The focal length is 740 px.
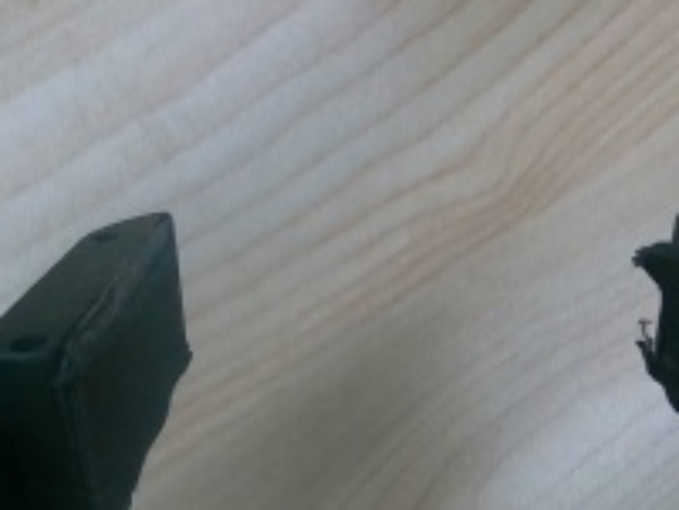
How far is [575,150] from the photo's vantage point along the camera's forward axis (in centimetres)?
16.7

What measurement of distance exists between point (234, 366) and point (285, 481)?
26 mm

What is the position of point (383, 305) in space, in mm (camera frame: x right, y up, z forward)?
(10, -11, 157)

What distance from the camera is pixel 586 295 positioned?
16.0cm

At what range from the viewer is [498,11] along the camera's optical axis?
174 millimetres

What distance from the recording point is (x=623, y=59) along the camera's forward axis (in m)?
0.17

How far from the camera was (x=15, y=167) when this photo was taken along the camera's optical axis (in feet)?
0.53

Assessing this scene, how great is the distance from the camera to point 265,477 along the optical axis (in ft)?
0.49

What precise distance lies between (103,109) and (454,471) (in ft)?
0.36

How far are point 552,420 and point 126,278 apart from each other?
0.10 m

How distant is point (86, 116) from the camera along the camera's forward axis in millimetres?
164

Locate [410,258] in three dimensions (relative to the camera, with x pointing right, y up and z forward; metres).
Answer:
(0.016, -0.001, 0.160)

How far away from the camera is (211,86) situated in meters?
0.17

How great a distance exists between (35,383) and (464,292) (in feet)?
0.34

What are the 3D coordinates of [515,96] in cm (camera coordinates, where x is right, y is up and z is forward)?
(4.1, 3.7, 17.0)

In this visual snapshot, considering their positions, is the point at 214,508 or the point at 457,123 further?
the point at 457,123

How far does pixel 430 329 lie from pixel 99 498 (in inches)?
3.62

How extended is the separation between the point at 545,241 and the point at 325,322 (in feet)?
0.17

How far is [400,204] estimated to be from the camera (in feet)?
0.53
